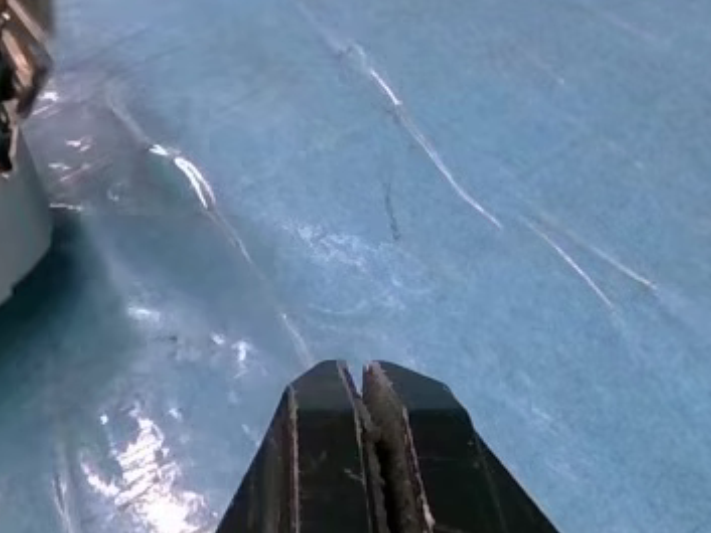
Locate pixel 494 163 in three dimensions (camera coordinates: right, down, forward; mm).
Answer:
(35, -26, 213)

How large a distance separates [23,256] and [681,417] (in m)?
0.14

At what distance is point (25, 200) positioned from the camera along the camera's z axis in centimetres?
17.8

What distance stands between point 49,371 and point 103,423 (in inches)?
0.92

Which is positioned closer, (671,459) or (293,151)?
(671,459)

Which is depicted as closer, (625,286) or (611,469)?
(611,469)

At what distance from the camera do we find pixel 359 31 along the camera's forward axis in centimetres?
26.3

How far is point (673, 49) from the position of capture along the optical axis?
0.24 m

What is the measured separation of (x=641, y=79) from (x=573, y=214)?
5.6cm

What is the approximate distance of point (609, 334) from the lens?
17.4 cm

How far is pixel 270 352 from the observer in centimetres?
18.1

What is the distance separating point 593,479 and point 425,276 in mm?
60

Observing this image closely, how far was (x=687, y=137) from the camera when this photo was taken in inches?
8.36

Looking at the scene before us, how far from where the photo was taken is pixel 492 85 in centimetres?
23.5

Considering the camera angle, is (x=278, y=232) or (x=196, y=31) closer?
(x=278, y=232)

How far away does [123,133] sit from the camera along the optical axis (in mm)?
243

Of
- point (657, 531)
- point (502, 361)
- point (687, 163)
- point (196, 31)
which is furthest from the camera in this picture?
point (196, 31)

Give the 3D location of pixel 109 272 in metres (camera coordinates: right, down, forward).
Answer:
(-0.065, 0.002, 0.205)

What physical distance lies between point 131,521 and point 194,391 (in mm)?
33

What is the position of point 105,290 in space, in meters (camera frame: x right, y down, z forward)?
(-0.065, 0.007, 0.201)

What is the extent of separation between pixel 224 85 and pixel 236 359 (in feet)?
0.35

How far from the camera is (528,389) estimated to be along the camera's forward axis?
16.8cm

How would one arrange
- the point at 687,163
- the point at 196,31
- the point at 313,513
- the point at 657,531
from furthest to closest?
the point at 196,31 → the point at 687,163 → the point at 657,531 → the point at 313,513
